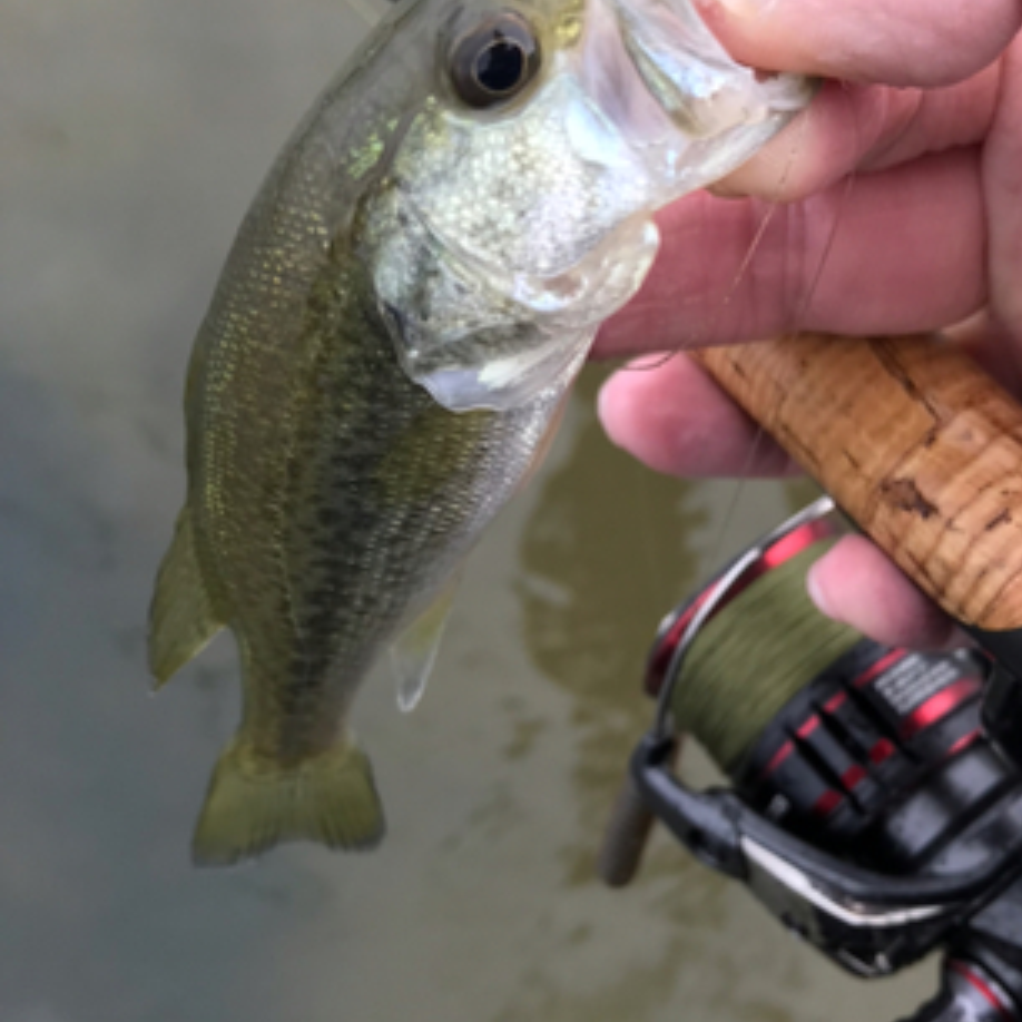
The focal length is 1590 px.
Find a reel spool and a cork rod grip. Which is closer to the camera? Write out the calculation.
Reel spool: at (826, 763), depth ≈ 24.5 cm
Cork rod grip: at (940, 472), depth ≈ 18.7 cm
Compare the depths: 18.7 < 24.5
Closer: cork rod grip
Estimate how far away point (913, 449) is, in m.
0.190
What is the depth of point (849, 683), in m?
0.251
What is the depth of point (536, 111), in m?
0.160
